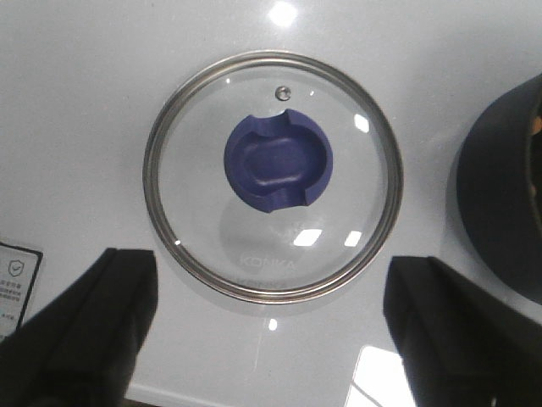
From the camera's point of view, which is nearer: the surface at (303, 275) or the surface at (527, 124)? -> The surface at (527, 124).
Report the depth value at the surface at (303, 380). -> 27.1 centimeters.
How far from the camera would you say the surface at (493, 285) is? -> 28.3 centimeters.
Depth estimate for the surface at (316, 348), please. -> 27.3 centimeters.
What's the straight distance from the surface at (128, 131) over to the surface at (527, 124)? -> 23.7 centimeters.
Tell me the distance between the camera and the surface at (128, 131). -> 28.2 centimeters.
